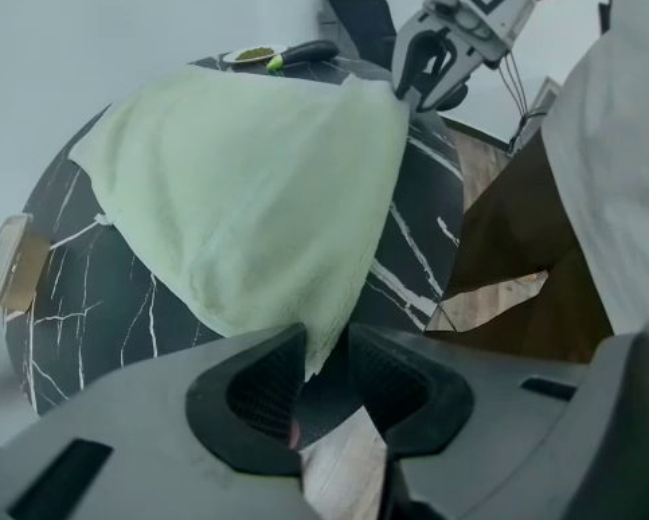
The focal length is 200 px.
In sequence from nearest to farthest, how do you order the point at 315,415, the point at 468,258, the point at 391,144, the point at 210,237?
the point at 315,415
the point at 210,237
the point at 391,144
the point at 468,258

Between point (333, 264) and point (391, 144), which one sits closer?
point (333, 264)

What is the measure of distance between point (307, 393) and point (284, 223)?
103 mm

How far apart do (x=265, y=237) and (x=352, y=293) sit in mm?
64

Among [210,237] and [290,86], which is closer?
[210,237]

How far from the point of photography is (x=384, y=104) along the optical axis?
18.2cm

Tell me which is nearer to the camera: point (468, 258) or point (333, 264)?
point (333, 264)

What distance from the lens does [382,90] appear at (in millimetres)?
192

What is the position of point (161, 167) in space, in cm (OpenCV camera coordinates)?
(-16.5, -8.8, 15.6)

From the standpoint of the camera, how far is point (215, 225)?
0.14m

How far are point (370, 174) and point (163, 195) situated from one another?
0.18 m

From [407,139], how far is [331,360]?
0.727 ft

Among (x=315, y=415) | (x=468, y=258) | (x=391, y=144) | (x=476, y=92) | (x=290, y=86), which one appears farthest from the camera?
(x=476, y=92)

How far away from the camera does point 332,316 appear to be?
0.12m

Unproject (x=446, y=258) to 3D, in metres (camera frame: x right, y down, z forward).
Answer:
(0.090, 0.001, 0.137)

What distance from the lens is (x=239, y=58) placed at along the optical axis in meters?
0.30

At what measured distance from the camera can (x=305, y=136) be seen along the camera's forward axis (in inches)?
6.28

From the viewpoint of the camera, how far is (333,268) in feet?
0.40

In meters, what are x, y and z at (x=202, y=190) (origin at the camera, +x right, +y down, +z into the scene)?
(-0.103, -0.056, 0.148)

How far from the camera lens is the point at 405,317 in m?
0.12

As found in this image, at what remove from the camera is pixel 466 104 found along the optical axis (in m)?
1.06

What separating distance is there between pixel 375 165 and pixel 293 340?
5.09 inches
